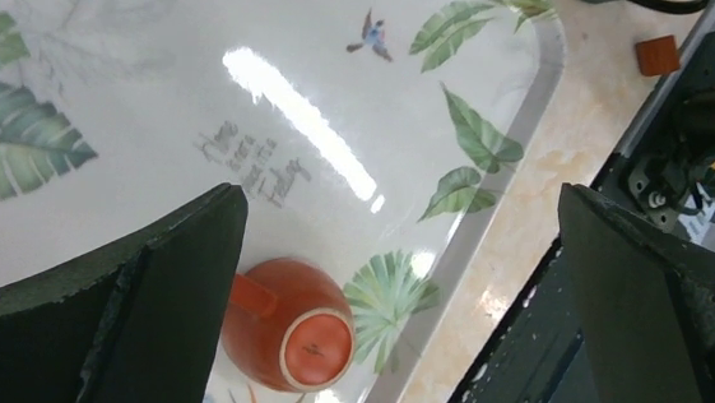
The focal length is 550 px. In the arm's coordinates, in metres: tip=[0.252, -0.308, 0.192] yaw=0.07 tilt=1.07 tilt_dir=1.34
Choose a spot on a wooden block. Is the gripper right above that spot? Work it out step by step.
Wooden block: at (655, 51)
Where the gripper would land: (250, 198)
Error right in the picture ≈ 0.322 m
Error up in the picture ≈ 0.119 m
Picture right, in the arm's axes = (cos(yaw), sin(yaw)) = (cos(0.07), sin(0.07)) = (0.998, 0.070)
Picture up, in the arm's axes = (-sin(yaw), cos(yaw)) = (-0.070, 0.998)
Move = error right × picture right + error up × picture up = 0.322 × (0.998, 0.070) + 0.119 × (-0.070, 0.998) = (0.313, 0.141) m
Target = tip + move = (0.252, -0.308) + (0.313, 0.141) = (0.565, -0.167) m
Length of the move = √(0.313² + 0.141²) = 0.343 m
Lined up (within 0.02 m)? 0.343 ≥ 0.02, so no
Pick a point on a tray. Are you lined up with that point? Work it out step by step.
Tray: at (231, 9)
Where the gripper would land: (250, 198)
Error right in the picture ≈ -0.015 m
Error up in the picture ≈ 0.100 m
Picture right, in the arm's axes = (cos(yaw), sin(yaw)) = (cos(0.07), sin(0.07)) = (0.998, 0.070)
Picture up, in the arm's axes = (-sin(yaw), cos(yaw)) = (-0.070, 0.998)
Move = error right × picture right + error up × picture up = -0.015 × (0.998, 0.070) + 0.100 × (-0.070, 0.998) = (-0.022, 0.099) m
Target = tip + move = (0.252, -0.308) + (-0.022, 0.099) = (0.230, -0.209) m
Length of the move = √((-0.022)² + 0.099²) = 0.101 m
Lined up (within 0.02 m)? 0.101 ≥ 0.02, so no
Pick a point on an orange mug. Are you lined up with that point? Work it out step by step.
Orange mug: at (288, 324)
Where the gripper would land: (250, 198)
Error right in the picture ≈ 0.006 m
Error up in the picture ≈ -0.057 m
Picture right, in the arm's axes = (cos(yaw), sin(yaw)) = (cos(0.07), sin(0.07)) = (0.998, 0.070)
Picture up, in the arm's axes = (-sin(yaw), cos(yaw)) = (-0.070, 0.998)
Move = error right × picture right + error up × picture up = 0.006 × (0.998, 0.070) + (-0.057) × (-0.070, 0.998) = (0.010, -0.056) m
Target = tip + move = (0.252, -0.308) + (0.010, -0.056) = (0.262, -0.364) m
Length of the move = √(0.010² + (-0.056)²) = 0.057 m
Lined up (within 0.02 m)? 0.057 ≥ 0.02, so no
